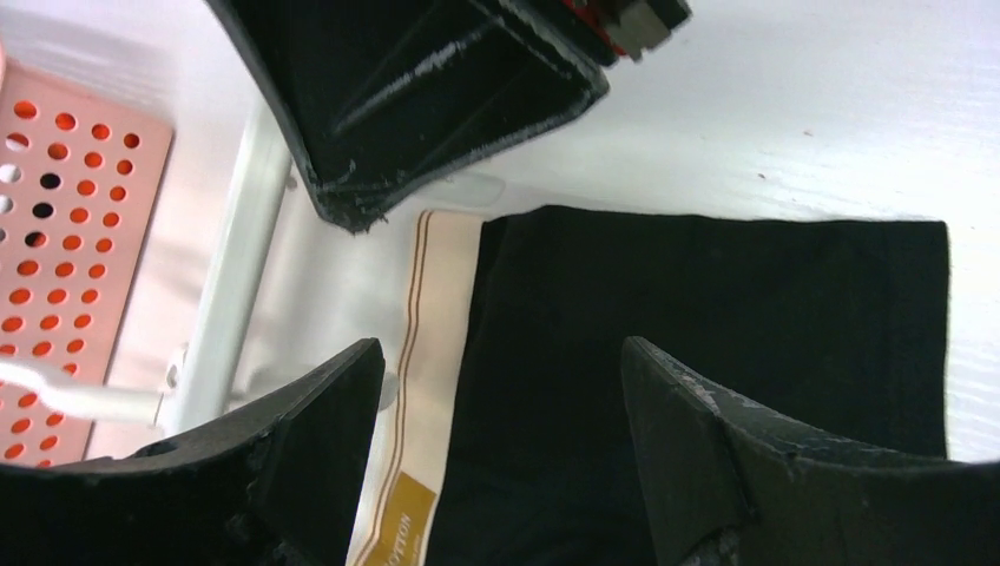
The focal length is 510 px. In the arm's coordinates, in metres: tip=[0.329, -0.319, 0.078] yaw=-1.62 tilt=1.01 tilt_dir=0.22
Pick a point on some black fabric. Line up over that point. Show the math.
Black fabric: at (796, 309)
Going straight down, the gripper lands at: (562, 340)
Offset right in the picture ≈ 0.085 m
Offset up in the picture ≈ 0.011 m
Picture right, in the arm's axes = (cos(yaw), sin(yaw)) = (cos(-1.62), sin(-1.62)) = (-0.049, -0.999)
Picture up, in the arm's axes = (-sin(yaw), cos(yaw)) = (0.999, -0.049)
Move = offset right × picture right + offset up × picture up = 0.085 × (-0.049, -0.999) + 0.011 × (0.999, -0.049) = (0.007, -0.085) m
Target = tip + move = (0.329, -0.319) + (0.007, -0.085) = (0.336, -0.404) m
Distance to move = √(0.007² + (-0.085)²) = 0.085 m
Already lined up (within 0.02 m)? 0.085 ≥ 0.02, so no
